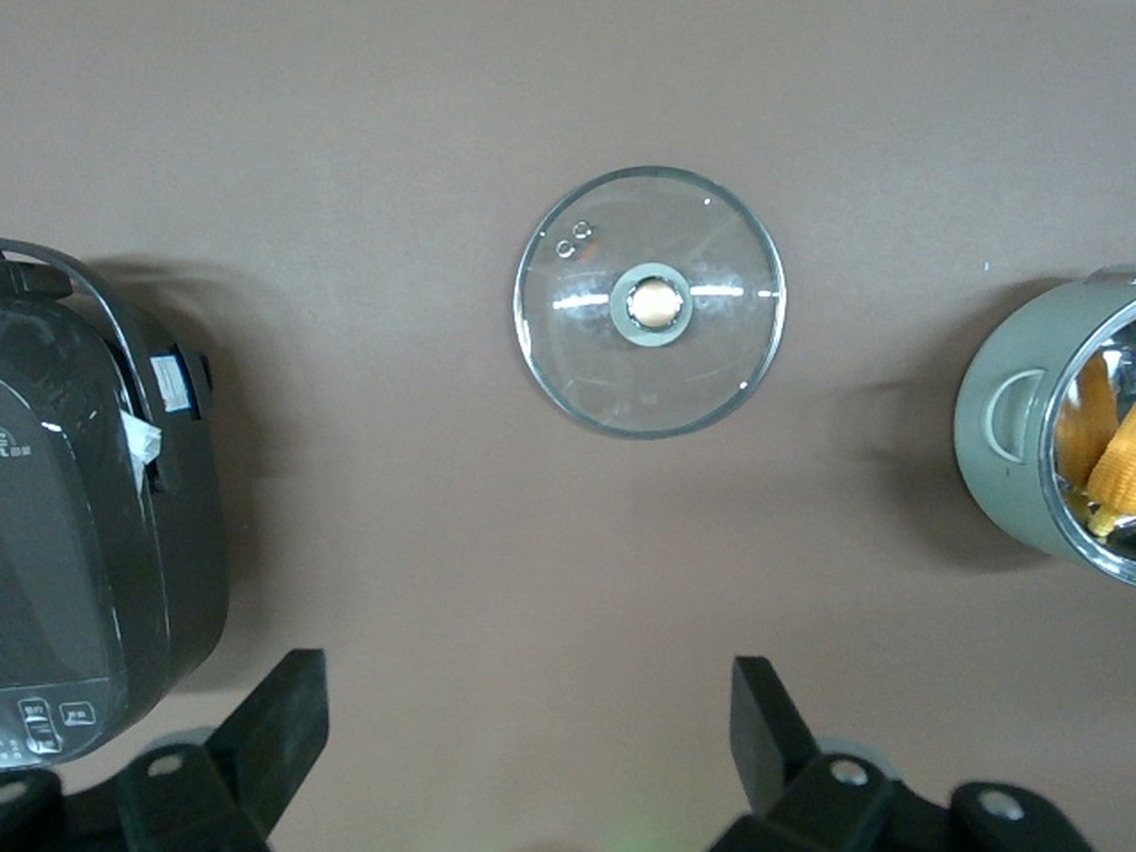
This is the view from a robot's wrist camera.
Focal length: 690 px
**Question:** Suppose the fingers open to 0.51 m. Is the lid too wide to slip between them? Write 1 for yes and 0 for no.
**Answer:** 0

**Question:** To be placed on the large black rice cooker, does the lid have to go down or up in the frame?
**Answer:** Down

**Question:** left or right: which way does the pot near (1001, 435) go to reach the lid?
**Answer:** Left

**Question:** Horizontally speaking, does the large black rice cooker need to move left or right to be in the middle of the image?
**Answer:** Right

